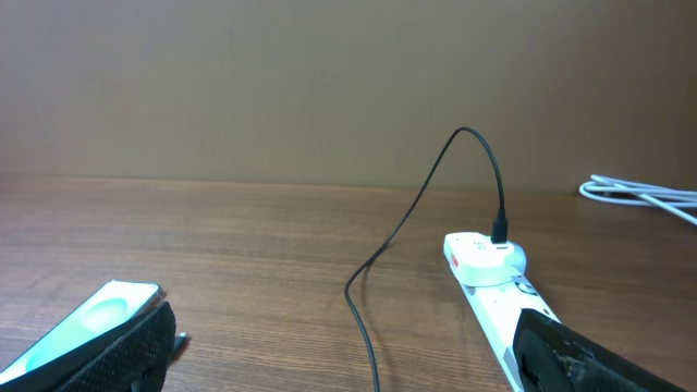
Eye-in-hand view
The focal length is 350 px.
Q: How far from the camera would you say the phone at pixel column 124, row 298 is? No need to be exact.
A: approximately 14 inches
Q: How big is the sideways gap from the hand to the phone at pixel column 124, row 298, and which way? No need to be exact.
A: left: 9 inches
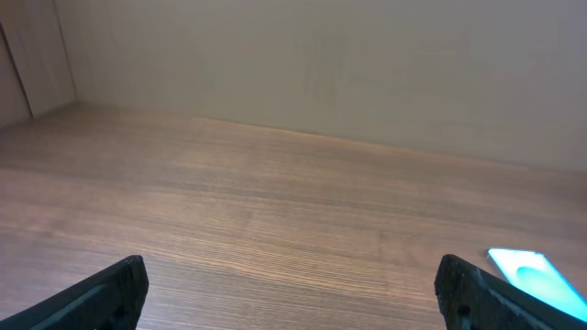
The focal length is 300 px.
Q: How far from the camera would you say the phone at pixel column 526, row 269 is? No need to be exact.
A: approximately 13 inches
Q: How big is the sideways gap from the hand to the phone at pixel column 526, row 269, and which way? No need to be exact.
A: right: 11 inches
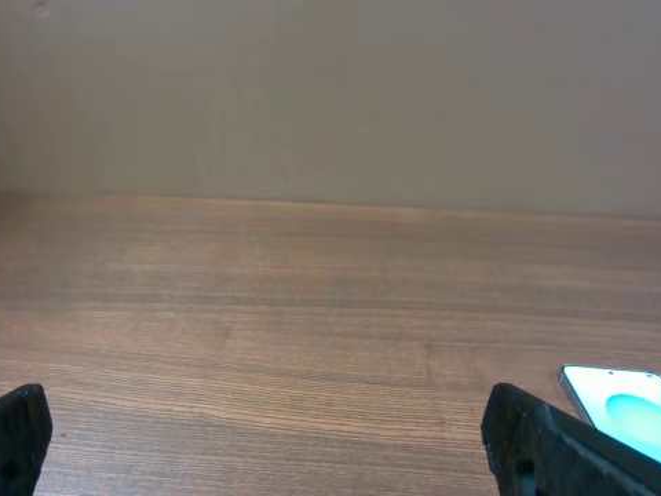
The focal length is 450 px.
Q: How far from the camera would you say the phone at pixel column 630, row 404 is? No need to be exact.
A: approximately 12 inches
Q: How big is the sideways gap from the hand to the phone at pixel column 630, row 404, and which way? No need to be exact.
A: right: 10 inches
